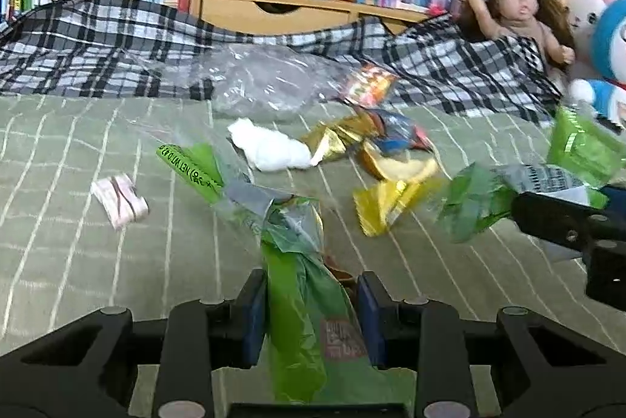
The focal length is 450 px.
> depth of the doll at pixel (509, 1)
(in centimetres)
62 cm
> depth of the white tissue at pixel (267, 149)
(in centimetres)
35 cm
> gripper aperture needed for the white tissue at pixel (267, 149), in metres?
0.03 m
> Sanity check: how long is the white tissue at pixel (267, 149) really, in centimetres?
7 cm
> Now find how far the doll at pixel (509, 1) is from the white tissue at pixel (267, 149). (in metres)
0.49 m
